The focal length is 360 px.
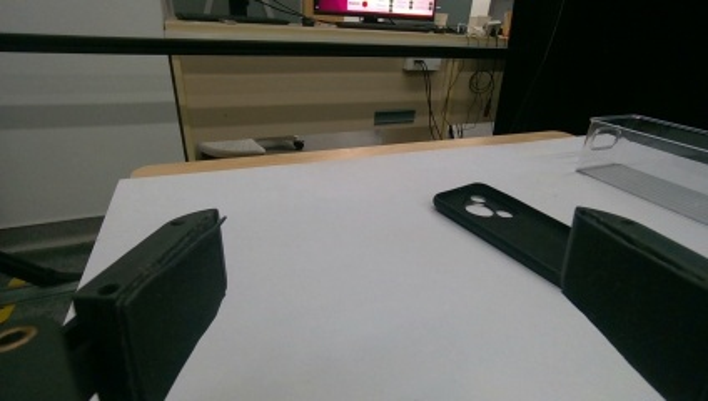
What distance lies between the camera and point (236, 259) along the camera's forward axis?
280 mm

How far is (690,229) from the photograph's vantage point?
0.36 meters

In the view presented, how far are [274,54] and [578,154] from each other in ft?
2.82

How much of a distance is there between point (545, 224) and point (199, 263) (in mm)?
355

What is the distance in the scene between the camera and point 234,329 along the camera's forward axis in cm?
21.8

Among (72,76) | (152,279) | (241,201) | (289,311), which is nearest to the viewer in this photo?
(152,279)

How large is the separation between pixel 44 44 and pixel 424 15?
5.195ft

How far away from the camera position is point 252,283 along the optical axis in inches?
10.14

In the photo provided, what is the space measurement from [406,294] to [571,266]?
0.579ft

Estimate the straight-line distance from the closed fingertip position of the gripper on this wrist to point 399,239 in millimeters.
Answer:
210

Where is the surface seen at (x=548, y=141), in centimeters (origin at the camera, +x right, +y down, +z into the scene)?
(34.4, -10.3, 63.4)

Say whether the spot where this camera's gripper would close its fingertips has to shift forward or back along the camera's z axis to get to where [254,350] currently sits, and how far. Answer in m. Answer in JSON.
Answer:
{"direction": "forward", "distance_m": 0.094}

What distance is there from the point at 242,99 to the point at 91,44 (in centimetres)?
56.6

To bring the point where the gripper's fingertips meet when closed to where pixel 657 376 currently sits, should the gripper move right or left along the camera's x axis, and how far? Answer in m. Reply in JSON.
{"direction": "right", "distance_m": 0.046}

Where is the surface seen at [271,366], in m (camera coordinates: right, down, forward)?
(-0.045, 0.091, 0.197)

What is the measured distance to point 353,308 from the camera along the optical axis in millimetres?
241

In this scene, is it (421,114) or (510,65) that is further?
(421,114)

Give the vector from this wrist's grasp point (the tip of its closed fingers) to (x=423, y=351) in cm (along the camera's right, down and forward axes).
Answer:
(3.0, 8.2, 9.9)

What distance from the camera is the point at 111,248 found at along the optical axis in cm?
28.4

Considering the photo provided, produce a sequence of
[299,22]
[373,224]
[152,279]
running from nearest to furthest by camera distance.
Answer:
1. [152,279]
2. [373,224]
3. [299,22]

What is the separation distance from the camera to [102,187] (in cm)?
132.9

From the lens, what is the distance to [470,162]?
0.50 meters

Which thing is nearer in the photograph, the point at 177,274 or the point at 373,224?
the point at 177,274

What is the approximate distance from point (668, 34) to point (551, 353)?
147.9 centimetres

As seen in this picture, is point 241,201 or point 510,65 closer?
point 241,201

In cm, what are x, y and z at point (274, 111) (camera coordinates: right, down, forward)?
(-32.0, -36.3, 147.7)

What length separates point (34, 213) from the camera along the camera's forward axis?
1.28m
